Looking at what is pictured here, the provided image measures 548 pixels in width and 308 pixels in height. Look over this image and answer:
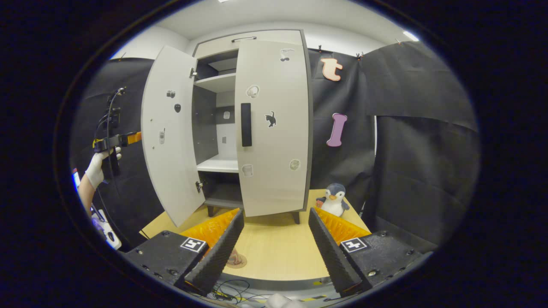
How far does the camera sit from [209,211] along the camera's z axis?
63.3cm

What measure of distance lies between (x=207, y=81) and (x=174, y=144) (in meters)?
0.35

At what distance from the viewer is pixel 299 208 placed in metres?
0.55

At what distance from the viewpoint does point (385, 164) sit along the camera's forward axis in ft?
2.42

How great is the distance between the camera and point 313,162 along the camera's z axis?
3.365 feet

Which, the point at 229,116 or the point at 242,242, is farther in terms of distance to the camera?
the point at 229,116

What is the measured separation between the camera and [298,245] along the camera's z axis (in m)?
0.46

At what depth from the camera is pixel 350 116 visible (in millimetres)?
909

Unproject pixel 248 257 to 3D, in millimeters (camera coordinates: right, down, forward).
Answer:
(-103, 445, 389)

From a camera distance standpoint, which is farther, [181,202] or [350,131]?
[350,131]

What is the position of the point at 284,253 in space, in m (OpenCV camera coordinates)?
(0.041, 0.431, 0.418)

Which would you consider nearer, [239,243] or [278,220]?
[239,243]

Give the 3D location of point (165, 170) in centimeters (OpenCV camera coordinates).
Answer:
(-35.8, 4.9, 34.0)

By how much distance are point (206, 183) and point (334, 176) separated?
37.01 inches

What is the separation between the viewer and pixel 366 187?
101.4 cm

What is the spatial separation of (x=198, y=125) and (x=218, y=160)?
0.23 metres

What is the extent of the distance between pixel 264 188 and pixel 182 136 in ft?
1.28

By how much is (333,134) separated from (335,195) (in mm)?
582

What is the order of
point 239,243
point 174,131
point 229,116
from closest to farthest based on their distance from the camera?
point 174,131 → point 239,243 → point 229,116

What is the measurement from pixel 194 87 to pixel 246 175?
50.6cm

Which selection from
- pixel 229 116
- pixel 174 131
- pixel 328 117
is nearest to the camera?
pixel 174 131

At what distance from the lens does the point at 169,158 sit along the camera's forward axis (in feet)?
1.21

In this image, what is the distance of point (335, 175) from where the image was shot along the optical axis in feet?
3.42
